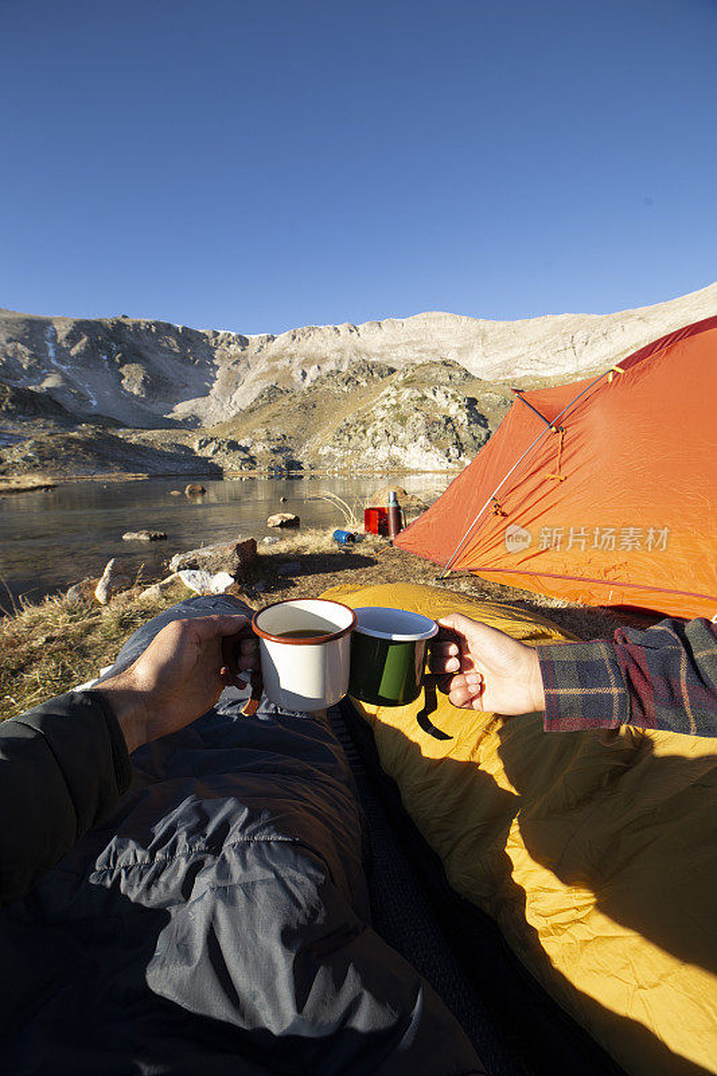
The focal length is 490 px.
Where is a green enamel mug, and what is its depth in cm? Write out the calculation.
Position in the image: (389, 655)
Endpoints: (378, 705), (397, 609)
Apparent size = sqrt((397 - 378)^2 + (705 - 609)^2) = 98 px
Physical size ≈ 8.5 cm
Distance from the camera = focal length * physical size / apparent size = 490 * 8.5 / 98 = 42.5 cm
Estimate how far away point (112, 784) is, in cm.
36.2
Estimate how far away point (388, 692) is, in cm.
43.2
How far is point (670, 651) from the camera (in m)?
0.413
